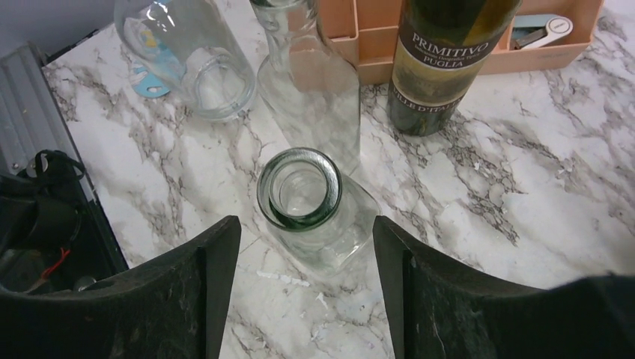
Sliding the bottle at pixel column 307, row 78 over to the marble at pixel column 508, row 188 would move it in the image in this vertical direction: down.
If the bottle at pixel column 307, row 78 were picked up and set down at the marble at pixel column 508, row 188, it would have traveled across the image to the right.
Pushing the bottle at pixel column 307, row 78 to the marble at pixel column 508, row 188 moves it, in depth from the camera, farther
